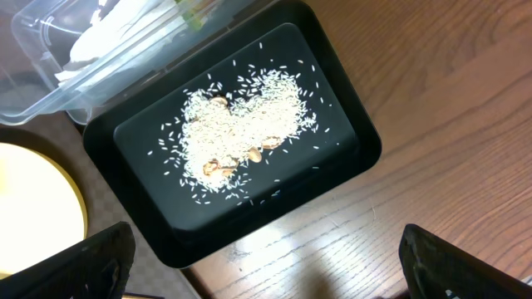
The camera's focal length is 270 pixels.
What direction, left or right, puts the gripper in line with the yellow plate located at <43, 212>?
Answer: left
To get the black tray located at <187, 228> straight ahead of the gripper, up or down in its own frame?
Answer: down
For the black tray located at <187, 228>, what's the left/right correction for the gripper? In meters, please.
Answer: left by 0.095 m
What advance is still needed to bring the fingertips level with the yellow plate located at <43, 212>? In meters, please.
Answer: approximately 0.194 m
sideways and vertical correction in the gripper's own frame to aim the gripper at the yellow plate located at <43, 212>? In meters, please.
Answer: left by 0.273 m, down by 0.138 m
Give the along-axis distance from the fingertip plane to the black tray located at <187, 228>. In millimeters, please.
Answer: approximately 188 mm
